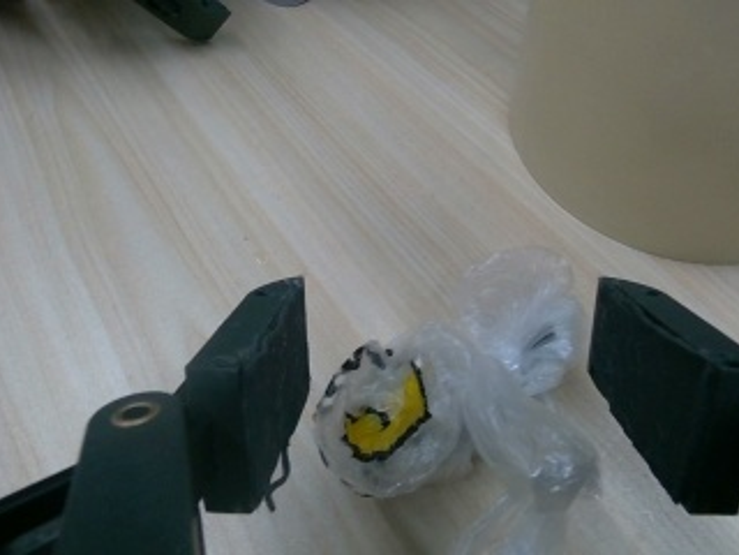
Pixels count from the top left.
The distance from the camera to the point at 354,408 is 11.4 cm.
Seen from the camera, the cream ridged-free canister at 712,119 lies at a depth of 12.7 cm.
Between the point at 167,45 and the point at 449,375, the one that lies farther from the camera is the point at 167,45.
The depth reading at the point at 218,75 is 23.2 cm.
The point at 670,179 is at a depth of 14.7 cm.
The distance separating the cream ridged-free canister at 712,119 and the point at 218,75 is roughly 19.7 cm.
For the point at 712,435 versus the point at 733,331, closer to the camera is the point at 712,435.
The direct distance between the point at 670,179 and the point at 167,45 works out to 22.6 cm.
